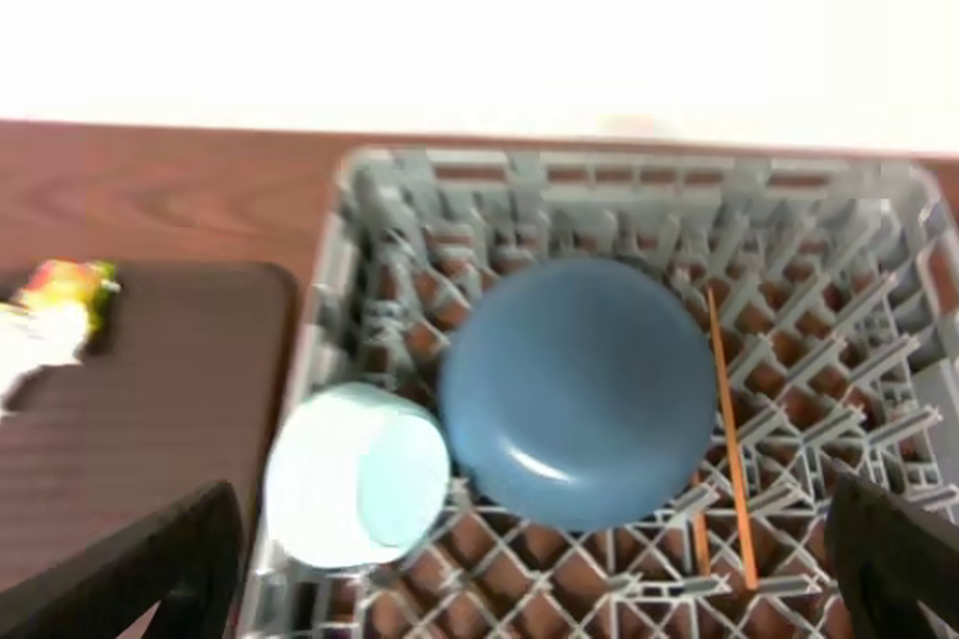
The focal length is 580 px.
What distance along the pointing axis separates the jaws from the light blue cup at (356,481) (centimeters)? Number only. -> 19.1
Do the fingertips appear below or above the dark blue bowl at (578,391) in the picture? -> below
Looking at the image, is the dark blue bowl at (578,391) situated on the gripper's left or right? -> right
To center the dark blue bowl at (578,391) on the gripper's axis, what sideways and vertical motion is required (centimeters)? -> right 2.6, down 12.7
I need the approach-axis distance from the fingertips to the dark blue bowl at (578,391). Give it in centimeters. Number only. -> 24.8
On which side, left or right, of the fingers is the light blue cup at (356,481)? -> left
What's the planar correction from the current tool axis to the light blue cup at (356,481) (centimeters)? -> left 10.5, down 15.5
